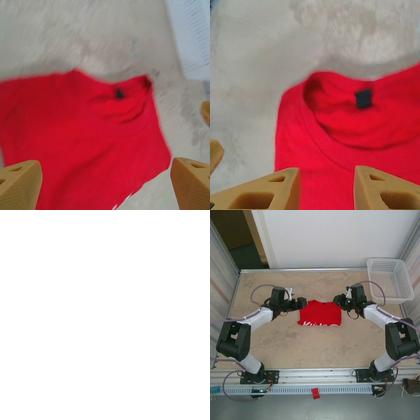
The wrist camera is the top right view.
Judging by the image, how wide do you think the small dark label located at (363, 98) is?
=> roughly 1.4 centimetres
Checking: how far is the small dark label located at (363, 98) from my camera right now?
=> roughly 20.4 centimetres
